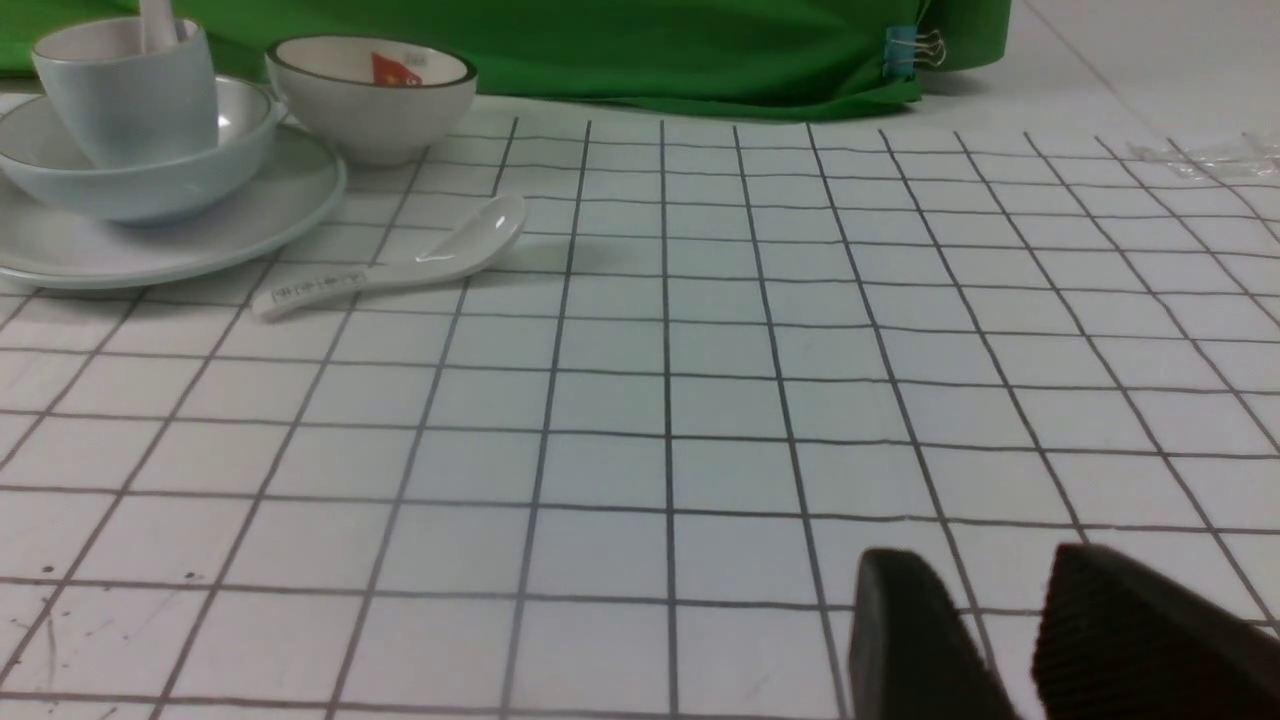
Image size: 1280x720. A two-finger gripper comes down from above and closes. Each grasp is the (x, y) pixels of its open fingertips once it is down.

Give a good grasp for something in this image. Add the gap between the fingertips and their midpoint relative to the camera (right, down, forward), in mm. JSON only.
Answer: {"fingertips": [[365, 261], [405, 311]], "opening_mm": 48, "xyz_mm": [-124, -41, 412]}

